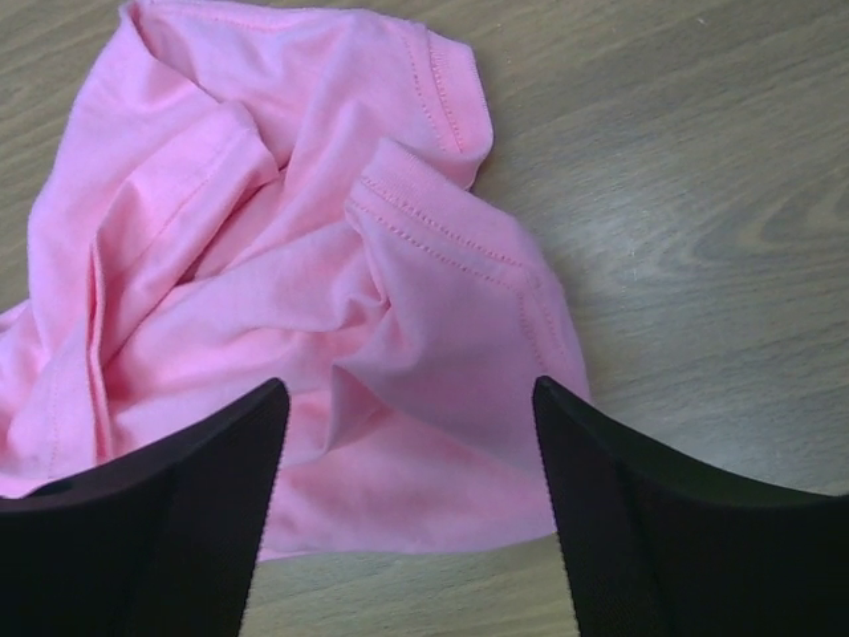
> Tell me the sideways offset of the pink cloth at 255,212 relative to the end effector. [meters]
Left: 0.058 meters
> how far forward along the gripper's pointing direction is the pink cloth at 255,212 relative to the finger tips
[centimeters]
7.6 centimeters
